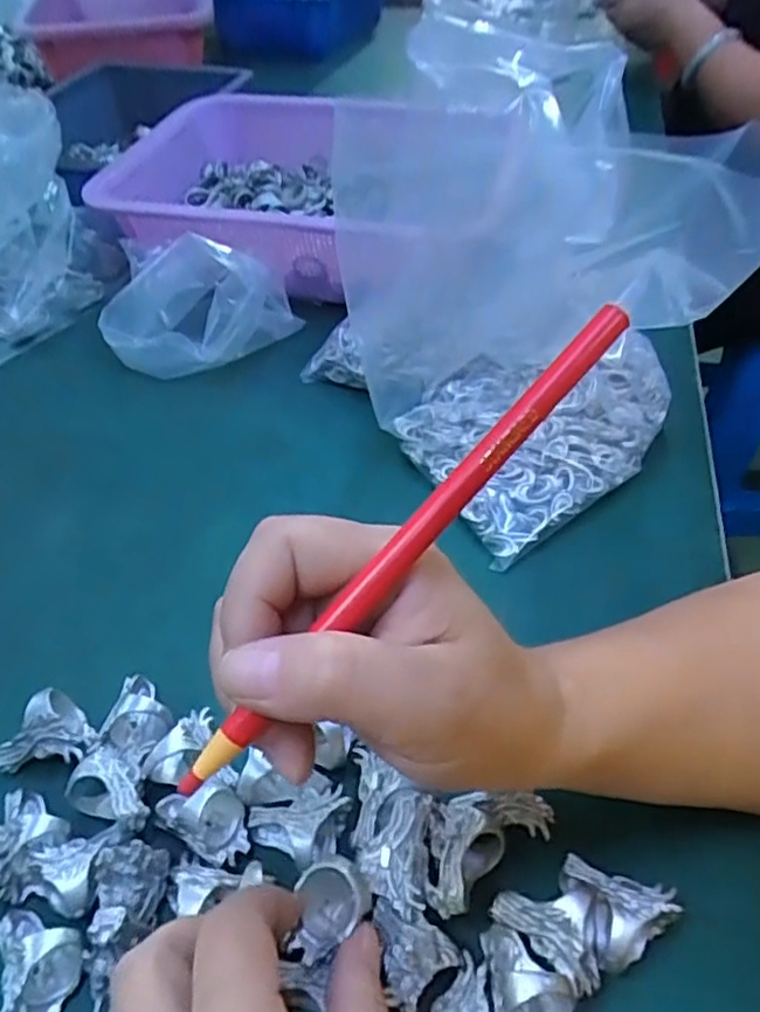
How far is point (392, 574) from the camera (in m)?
0.183
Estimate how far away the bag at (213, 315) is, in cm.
49.1
